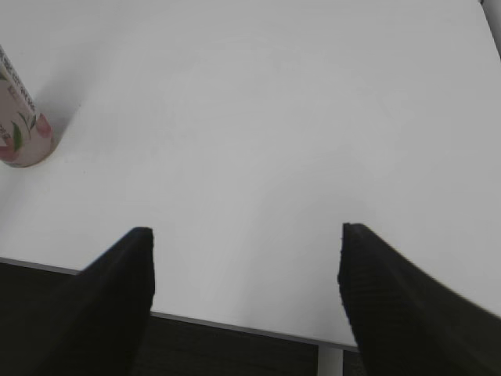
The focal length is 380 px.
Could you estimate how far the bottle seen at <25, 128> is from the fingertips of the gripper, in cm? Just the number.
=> 34.8
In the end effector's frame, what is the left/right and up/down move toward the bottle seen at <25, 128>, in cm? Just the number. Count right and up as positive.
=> -21.4, -4.4
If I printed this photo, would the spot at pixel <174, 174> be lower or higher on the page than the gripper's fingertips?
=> higher
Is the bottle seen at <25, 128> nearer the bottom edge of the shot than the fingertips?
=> no
